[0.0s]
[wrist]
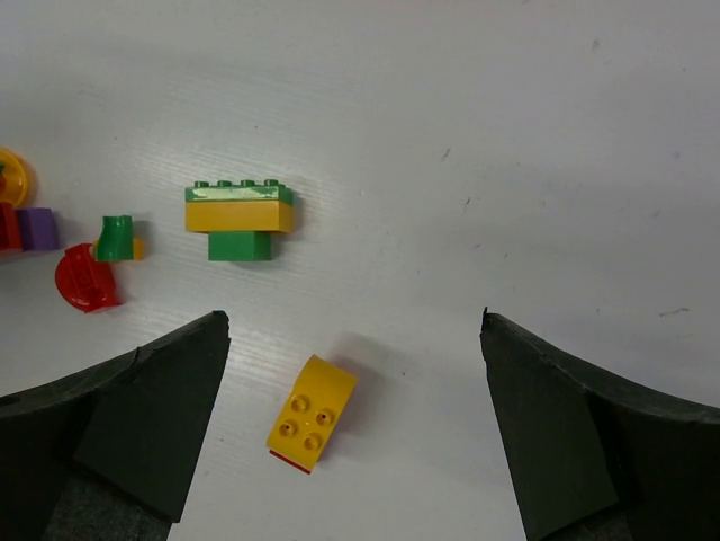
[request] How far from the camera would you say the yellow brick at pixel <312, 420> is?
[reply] roughly 252 mm
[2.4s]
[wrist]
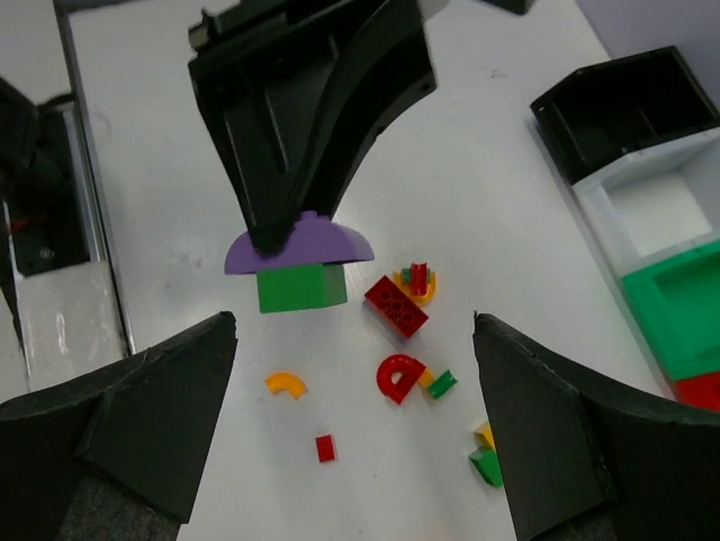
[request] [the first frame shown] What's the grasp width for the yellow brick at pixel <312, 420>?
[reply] roughly 31 mm
